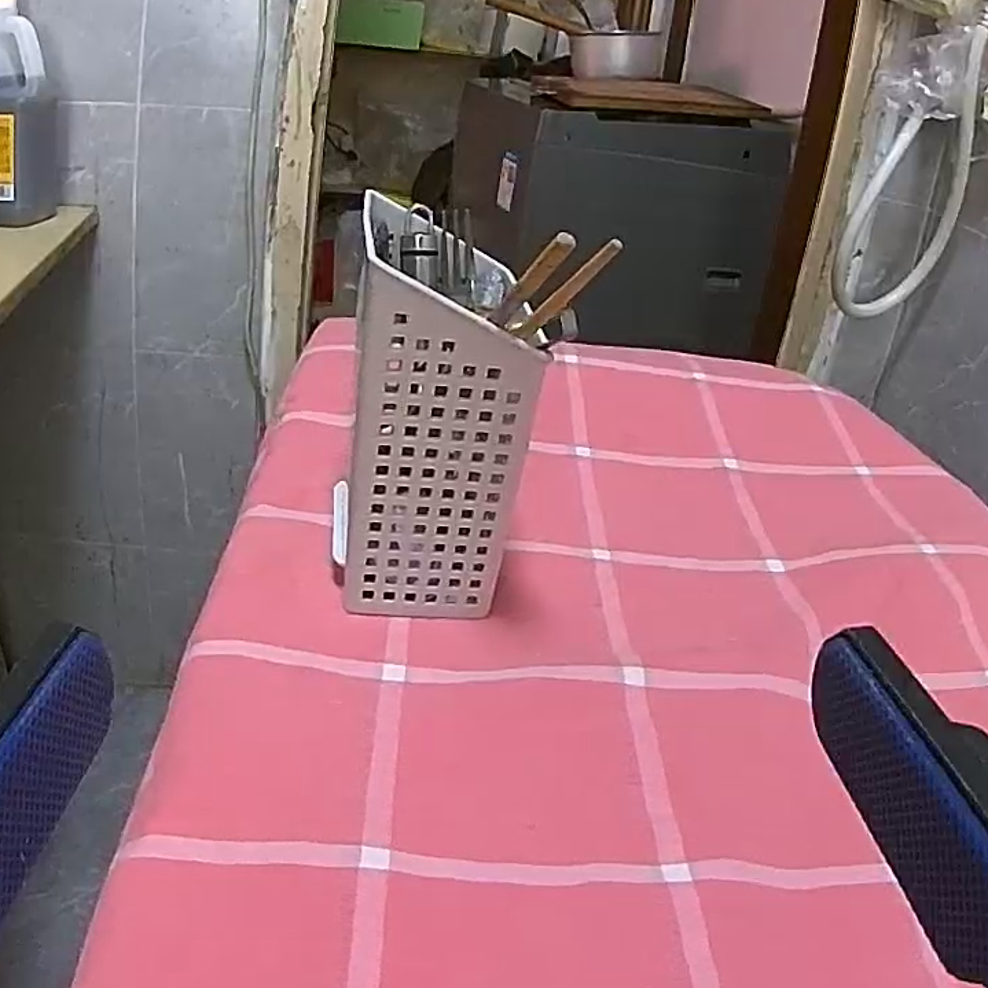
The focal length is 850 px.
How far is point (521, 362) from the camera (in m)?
0.33
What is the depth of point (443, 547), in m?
0.37
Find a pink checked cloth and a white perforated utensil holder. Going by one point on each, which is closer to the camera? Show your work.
Pink checked cloth: at (526, 913), depth ≈ 23.5 cm
White perforated utensil holder: at (443, 385), depth ≈ 33.2 cm
Compare the depths: 23.5 < 33.2
Closer: pink checked cloth
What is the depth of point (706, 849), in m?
0.27
